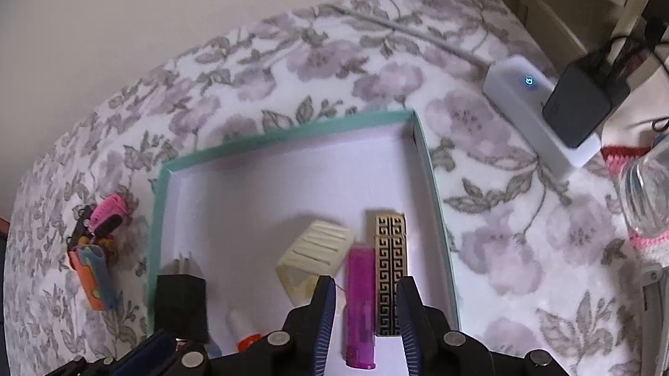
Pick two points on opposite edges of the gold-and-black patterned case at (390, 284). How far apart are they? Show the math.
True size ≈ 7.9 cm
Edges: (390, 213), (391, 335)
Size in the image = √((391 − 390)² + (335 − 213)²) = 122 px
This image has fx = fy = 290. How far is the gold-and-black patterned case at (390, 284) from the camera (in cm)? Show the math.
Depth = focal length × true size ÷ size in the image = 290 × 7.9 ÷ 122 = 18.8 cm
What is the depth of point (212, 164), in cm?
23.1
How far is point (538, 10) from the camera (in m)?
0.290
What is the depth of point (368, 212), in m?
0.209
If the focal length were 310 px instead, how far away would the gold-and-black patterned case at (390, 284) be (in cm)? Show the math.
Depth = focal length × true size ÷ size in the image = 310 × 7.9 ÷ 122 = 20.1 cm
